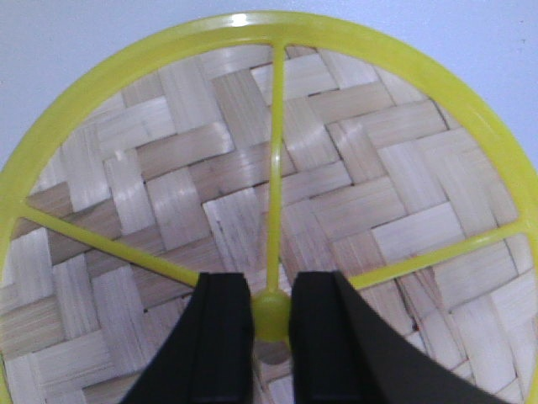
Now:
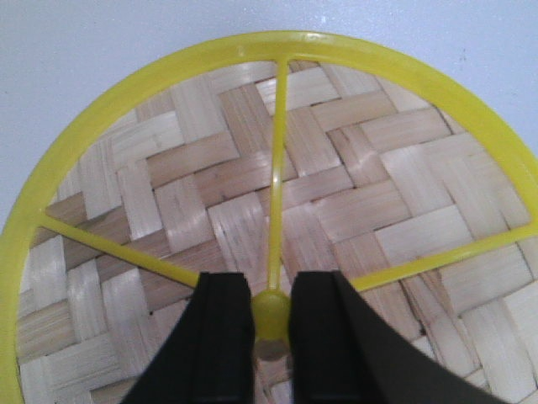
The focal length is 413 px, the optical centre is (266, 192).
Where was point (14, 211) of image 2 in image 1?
out of view
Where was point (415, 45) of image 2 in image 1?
hidden
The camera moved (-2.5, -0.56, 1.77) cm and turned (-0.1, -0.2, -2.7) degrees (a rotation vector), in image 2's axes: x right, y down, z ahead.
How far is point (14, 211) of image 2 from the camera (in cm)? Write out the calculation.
Same point in image 1: out of view, so can't triangulate
Depth ≈ 15.6 cm
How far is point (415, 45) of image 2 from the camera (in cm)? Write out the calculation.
Same point in image 1: hidden, so can't triangulate
Depth ≈ 29.5 cm
